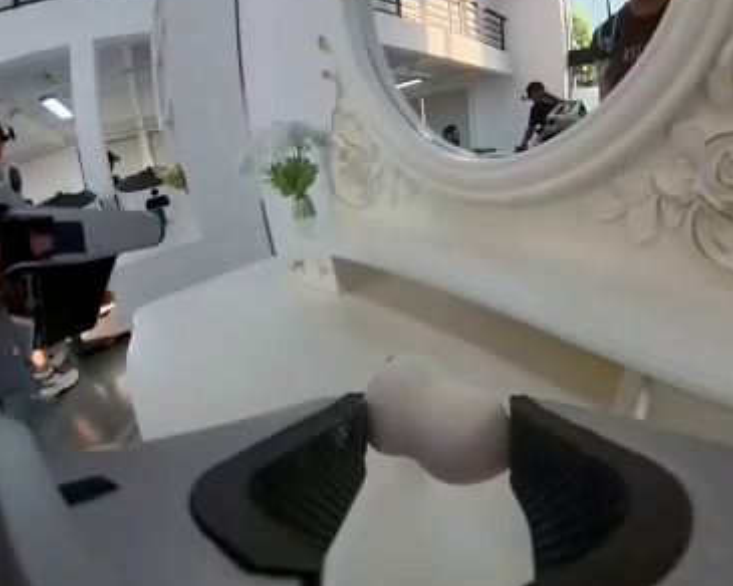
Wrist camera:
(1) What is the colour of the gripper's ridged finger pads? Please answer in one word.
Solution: Black
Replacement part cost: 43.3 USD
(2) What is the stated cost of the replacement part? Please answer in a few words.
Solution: 43.3 USD
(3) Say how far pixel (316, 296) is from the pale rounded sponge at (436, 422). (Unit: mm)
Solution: 394mm
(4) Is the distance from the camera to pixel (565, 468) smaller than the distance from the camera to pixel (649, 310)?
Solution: Yes
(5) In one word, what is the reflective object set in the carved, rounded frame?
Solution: Mirror
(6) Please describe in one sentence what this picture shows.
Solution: A gripper with two dark jaws holds a pale, rounded object in front of an ornate white dressing table with a mirror, in a bright room where people are visible.
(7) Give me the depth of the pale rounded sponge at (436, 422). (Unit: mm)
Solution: 104mm
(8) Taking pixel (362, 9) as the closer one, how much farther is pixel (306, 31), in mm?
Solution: 98mm
